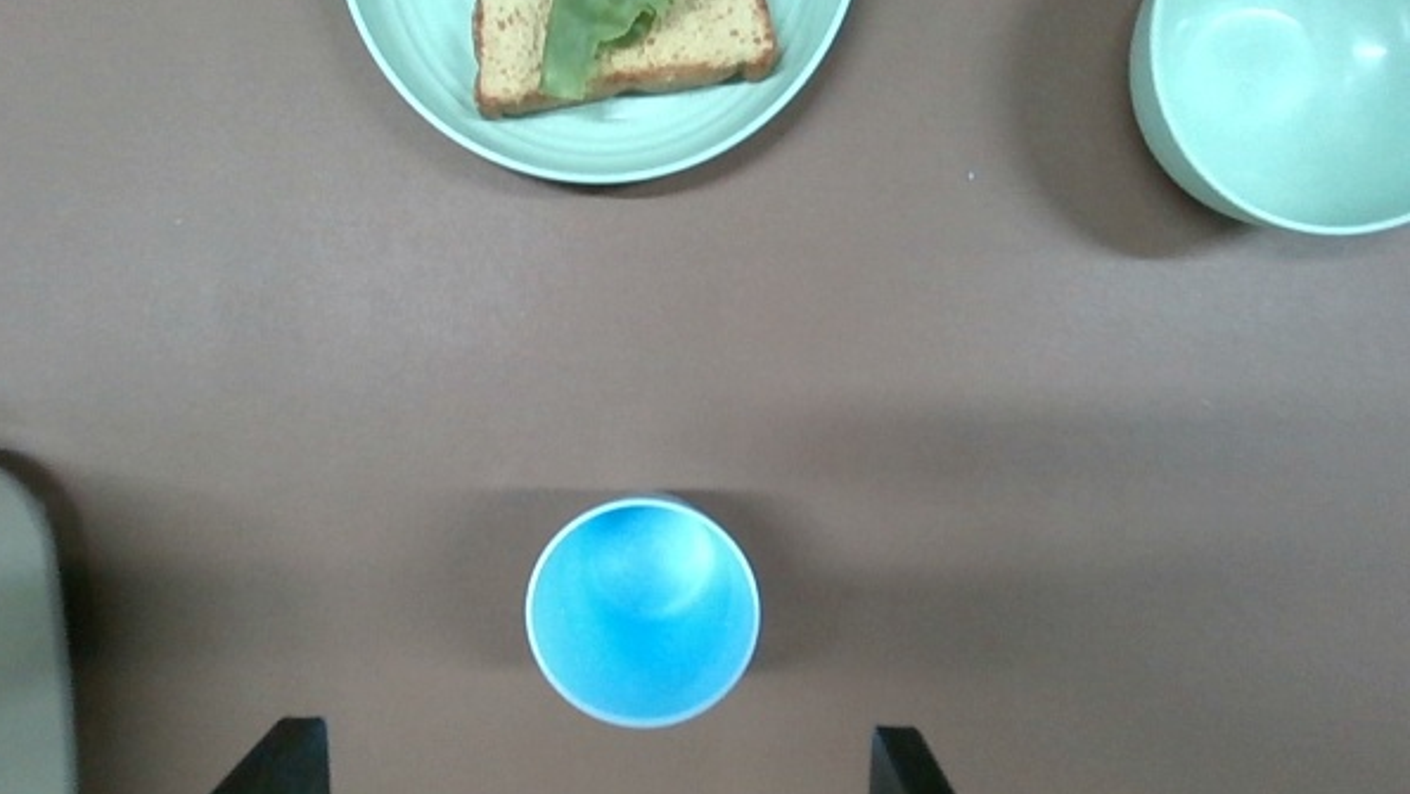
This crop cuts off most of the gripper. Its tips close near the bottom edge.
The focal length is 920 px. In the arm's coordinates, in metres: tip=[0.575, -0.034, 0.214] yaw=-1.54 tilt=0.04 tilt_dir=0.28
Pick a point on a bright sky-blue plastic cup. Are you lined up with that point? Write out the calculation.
Bright sky-blue plastic cup: at (643, 617)
Spot straight below the gripper: (641, 553)
Gap right in the picture: about 0.000 m
Gap up in the picture: about -0.027 m
Picture right, in the arm's axes = (cos(yaw), sin(yaw)) = (cos(-1.54), sin(-1.54)) = (0.031, -1.000)
Picture up, in the arm's axes = (-sin(yaw), cos(yaw)) = (1.000, 0.031)
Move = gap right * picture right + gap up * picture up = 0.000 * (0.031, -1.000) + (-0.027) * (1.000, 0.031) = (-0.027, -0.001) m
Target = tip + move = (0.575, -0.034) + (-0.027, -0.001) = (0.548, -0.035) m
Length of the move = sqrt((-0.027)^2 + (-0.001)^2) = 0.027 m
Lined up (within 0.02 m)? 0.027 >= 0.02, so no
